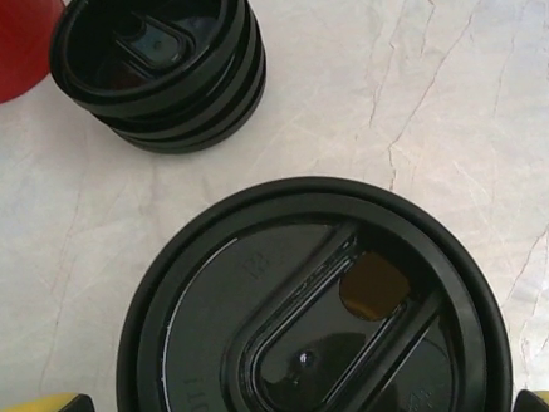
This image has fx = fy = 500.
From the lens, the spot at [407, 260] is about 11.9 cm away.
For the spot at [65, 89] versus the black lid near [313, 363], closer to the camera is the black lid near [313, 363].
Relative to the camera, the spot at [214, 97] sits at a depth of 22.0 cm.
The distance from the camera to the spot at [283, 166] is 25.2 cm.
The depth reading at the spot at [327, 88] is 26.4 cm.
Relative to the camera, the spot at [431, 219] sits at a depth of 12.0 cm.
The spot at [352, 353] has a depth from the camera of 11.4 cm.
